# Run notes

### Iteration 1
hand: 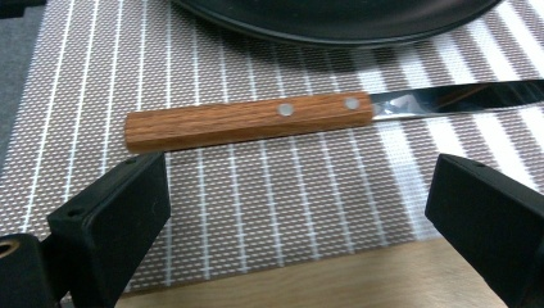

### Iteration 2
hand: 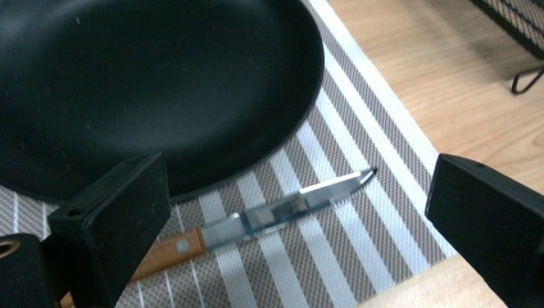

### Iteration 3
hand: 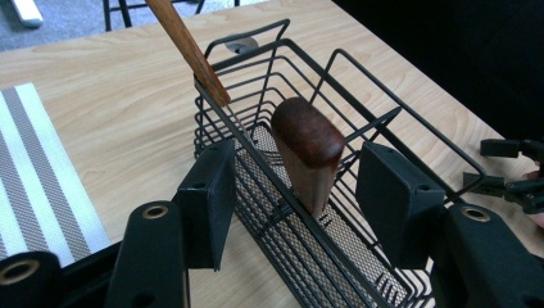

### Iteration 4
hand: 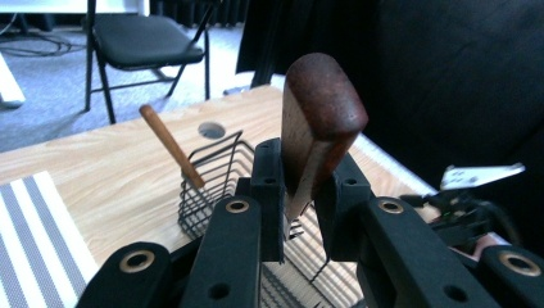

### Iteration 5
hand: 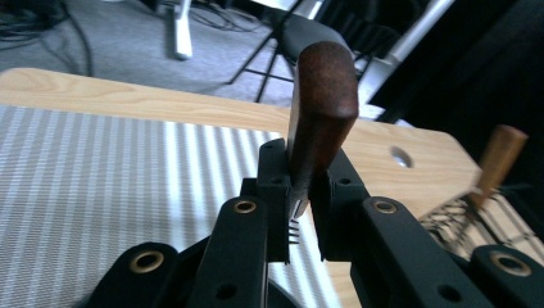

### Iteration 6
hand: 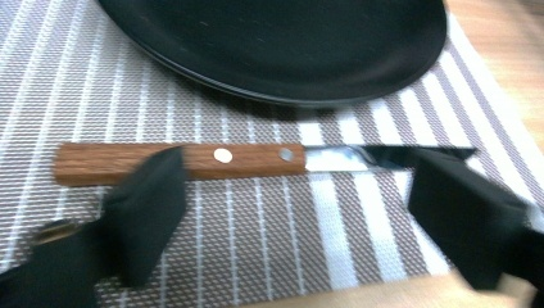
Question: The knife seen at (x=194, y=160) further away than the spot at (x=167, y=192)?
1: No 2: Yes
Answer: 2

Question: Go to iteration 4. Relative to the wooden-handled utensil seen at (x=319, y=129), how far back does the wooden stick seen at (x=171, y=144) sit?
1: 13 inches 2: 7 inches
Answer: 2

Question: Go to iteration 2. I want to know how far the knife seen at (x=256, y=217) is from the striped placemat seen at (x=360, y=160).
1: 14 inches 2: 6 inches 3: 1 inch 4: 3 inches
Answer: 4

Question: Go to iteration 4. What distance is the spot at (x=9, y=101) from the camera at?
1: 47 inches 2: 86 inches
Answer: 1

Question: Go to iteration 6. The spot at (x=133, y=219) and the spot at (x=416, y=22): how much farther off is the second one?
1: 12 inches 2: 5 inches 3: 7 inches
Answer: 2

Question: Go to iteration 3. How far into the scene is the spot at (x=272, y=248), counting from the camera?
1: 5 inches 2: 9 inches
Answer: 2

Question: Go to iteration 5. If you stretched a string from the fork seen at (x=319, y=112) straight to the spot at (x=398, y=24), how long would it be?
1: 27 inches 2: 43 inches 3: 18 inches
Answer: 2

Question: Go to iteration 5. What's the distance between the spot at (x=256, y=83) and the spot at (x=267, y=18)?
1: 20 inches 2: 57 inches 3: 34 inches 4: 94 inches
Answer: 3

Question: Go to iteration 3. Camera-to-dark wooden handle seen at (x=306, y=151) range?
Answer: 2 inches

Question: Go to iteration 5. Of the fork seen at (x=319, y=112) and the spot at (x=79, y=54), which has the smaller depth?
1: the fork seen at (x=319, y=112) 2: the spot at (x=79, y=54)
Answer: 1

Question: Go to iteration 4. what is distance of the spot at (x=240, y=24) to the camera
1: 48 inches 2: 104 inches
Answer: 2

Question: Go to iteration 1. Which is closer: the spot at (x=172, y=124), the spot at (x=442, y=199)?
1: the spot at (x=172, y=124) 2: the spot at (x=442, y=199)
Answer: 2

